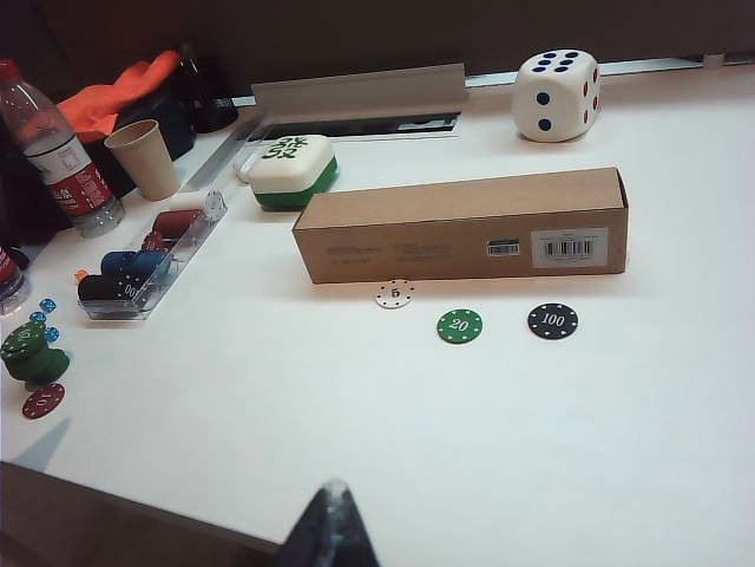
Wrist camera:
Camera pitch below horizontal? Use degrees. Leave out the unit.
39
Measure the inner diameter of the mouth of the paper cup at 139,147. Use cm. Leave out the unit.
6
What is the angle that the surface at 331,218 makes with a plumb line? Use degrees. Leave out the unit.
90
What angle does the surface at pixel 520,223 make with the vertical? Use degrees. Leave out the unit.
4
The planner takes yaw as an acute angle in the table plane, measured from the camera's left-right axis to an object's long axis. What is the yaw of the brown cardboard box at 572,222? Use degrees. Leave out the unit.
12
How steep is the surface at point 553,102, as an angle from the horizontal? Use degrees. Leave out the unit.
89
